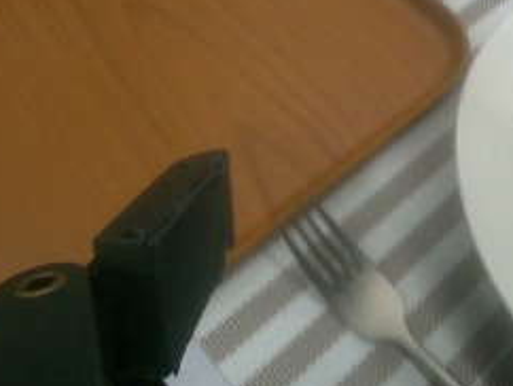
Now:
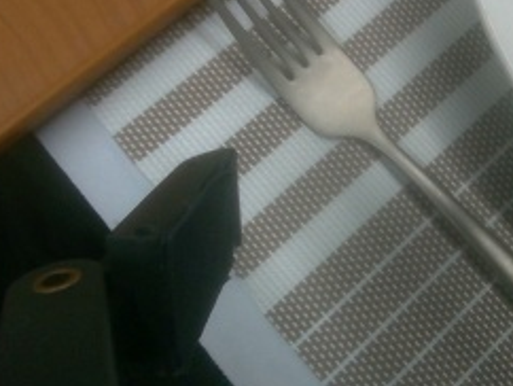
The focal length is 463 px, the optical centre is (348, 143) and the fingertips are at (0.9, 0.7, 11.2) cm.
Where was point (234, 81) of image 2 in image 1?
[294, 294]
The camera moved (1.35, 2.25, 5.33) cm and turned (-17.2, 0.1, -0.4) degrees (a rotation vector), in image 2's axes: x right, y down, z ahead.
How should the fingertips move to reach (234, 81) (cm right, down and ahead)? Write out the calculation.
Same point in image 1: (294, 294)
Lens distortion: small
With the camera's turn undone = (294, 294) rotated by (17.2, -0.1, 0.4) degrees = (295, 150)
Disparity in y = 150 - 81 = 69 px
Pixels from centre = 150 - 143 = 7 px
Depth = (focal length * move down - pixels from centre * move ahead) / disparity = (463 * 2.25 - 7 * 5.33) / 69 = (1041.75 - 37.31) / 69 = 1004.44 / 69 = 14.6 cm
Right of the camera = (x - centre x) * depth / focal length = (234 - 348) * 14.6 / 463 = -3.6 cm
Down from the camera = (y - centre y) * depth / focal length = (81 - 143) * 14.6 / 463 = -2.0 cm
From the fingertips = (right, down, depth) - fingertips = (-3.6, -2.0, 14.6) - (0.9, 0.7, 11.2) = (-4.5, -2.7, 3.4) cm
Between the fingers? no
